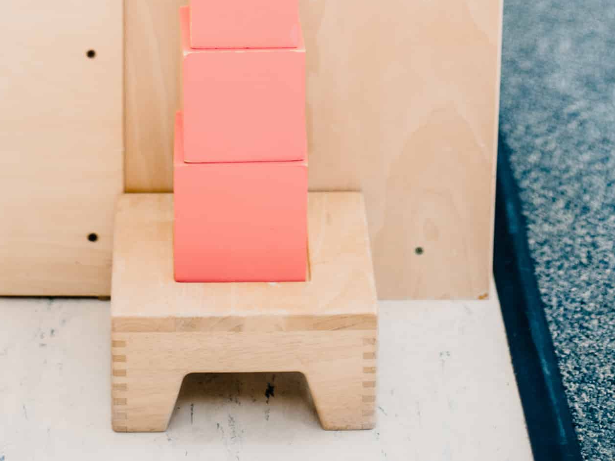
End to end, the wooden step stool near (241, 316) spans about 0.20 meters.
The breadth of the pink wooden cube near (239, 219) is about 0.10 meters.
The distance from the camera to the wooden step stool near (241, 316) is 1.62 meters.
